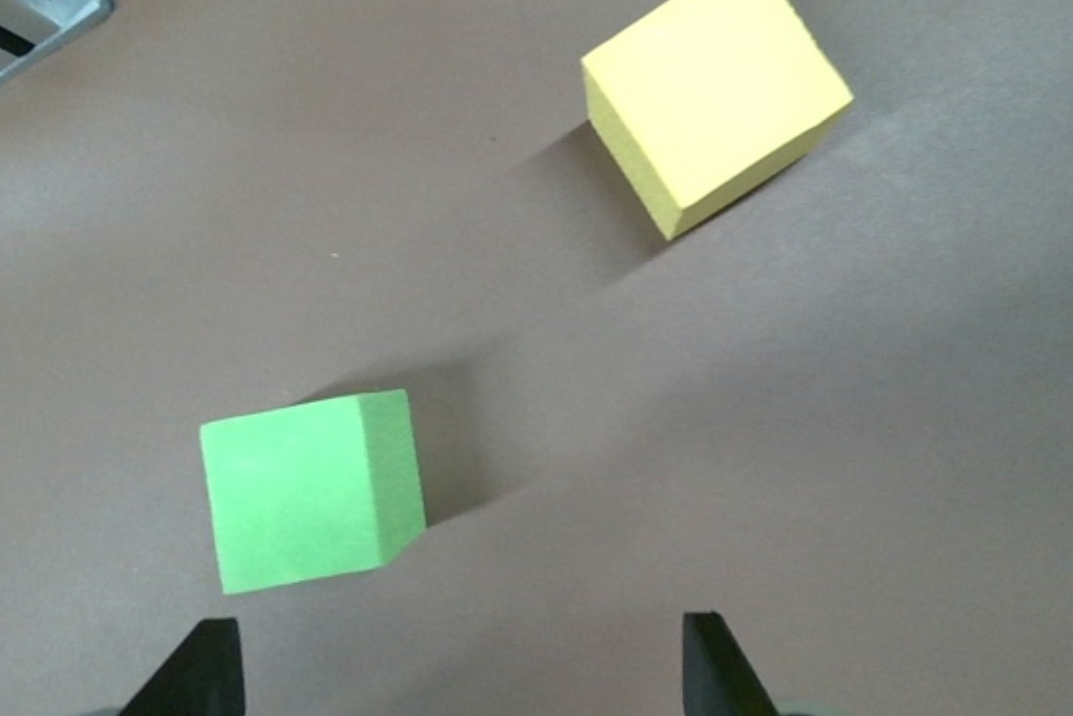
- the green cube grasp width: 8 cm
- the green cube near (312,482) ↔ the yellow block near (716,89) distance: 18 cm
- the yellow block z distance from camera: 24 cm
